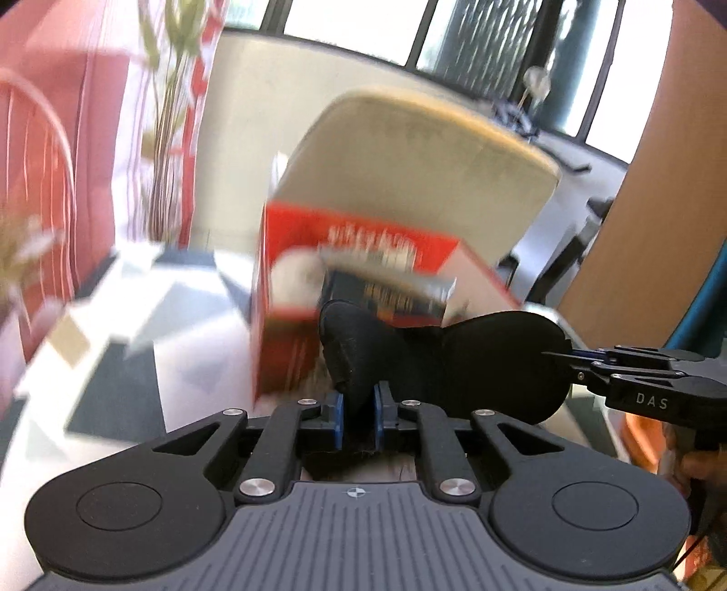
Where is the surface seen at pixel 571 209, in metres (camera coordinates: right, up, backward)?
(0.978, 0.447, -1.287)

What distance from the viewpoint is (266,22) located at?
116.5cm

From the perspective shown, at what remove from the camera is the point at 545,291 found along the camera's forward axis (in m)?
1.195

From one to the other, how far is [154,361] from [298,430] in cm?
31.2

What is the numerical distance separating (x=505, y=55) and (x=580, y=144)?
78.0cm

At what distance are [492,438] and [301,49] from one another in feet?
5.517

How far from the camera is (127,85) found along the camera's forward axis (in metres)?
0.327

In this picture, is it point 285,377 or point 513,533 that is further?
point 285,377

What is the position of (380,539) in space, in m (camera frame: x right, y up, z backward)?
(0.004, -0.038, -0.046)

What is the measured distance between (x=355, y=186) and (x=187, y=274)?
28.0 centimetres

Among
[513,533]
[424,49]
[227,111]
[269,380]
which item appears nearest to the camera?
[513,533]

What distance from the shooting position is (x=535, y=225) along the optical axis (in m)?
1.314

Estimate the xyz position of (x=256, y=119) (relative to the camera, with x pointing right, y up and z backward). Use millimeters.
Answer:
(-470, 874, -1368)

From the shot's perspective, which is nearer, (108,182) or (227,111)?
(108,182)

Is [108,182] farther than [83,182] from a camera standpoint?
Yes

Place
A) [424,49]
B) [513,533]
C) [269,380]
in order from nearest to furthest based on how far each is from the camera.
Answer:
[513,533] < [269,380] < [424,49]

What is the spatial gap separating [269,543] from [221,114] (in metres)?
1.681

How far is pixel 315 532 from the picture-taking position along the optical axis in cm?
4.8

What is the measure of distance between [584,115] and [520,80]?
52.1cm

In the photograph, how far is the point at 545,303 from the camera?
1247 mm

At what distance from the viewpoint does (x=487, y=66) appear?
1.561 meters

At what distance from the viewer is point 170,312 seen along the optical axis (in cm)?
39.0

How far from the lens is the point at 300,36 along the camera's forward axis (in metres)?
1.266
